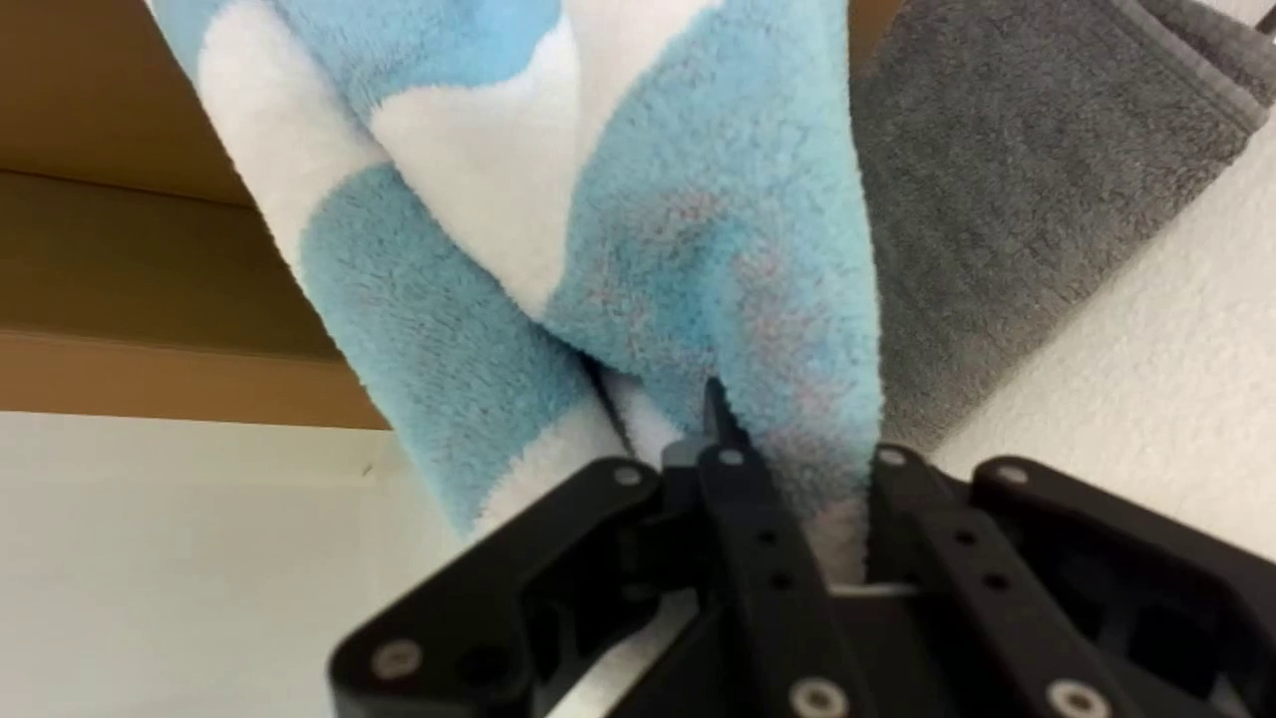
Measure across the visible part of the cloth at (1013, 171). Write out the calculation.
Physical span ≈ 14.4 cm
Opposite edges: (885, 38), (1111, 273)
Apparent span = √((1111 - 885)² + (273 - 38)²) = 326 px
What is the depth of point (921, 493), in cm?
11.6
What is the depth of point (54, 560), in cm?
139.9
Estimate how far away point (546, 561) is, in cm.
9.9
